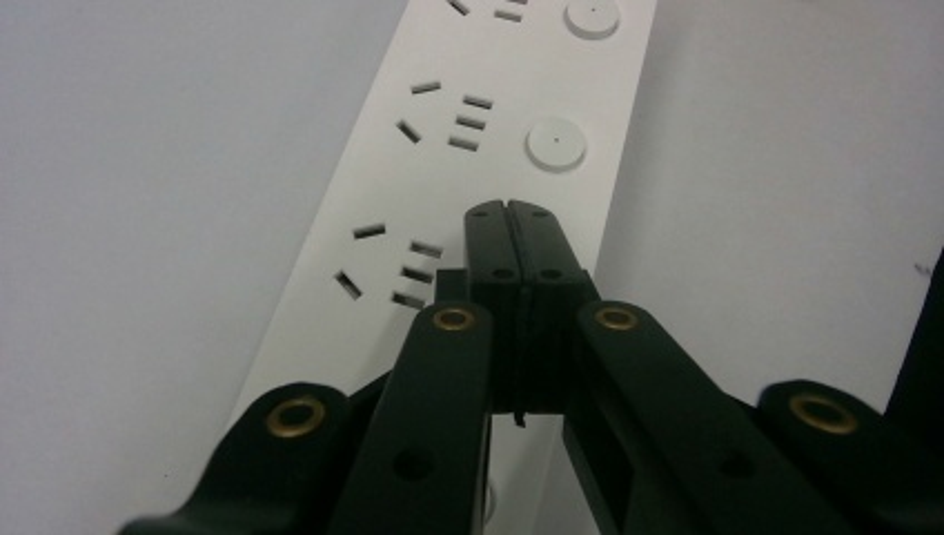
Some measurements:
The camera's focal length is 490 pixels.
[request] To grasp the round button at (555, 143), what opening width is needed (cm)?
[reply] 1.5
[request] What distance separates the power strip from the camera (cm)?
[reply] 12.5
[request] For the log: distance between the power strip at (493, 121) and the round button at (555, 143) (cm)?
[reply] 1.7
